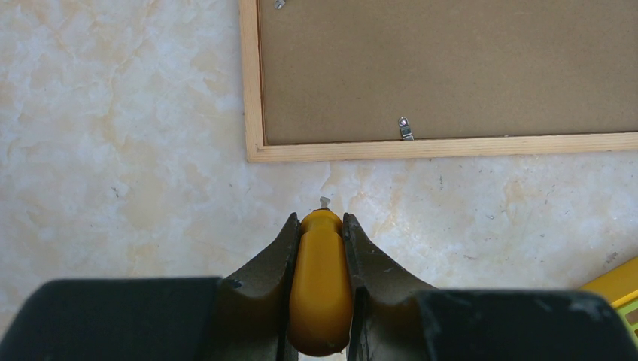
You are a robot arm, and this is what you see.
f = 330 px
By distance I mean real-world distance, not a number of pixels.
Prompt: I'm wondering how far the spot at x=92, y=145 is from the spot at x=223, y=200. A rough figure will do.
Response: 13 centimeters

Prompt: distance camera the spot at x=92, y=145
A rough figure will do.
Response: 29 centimeters

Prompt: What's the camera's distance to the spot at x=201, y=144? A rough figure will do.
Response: 28 centimeters

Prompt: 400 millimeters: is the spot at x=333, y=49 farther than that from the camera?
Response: no

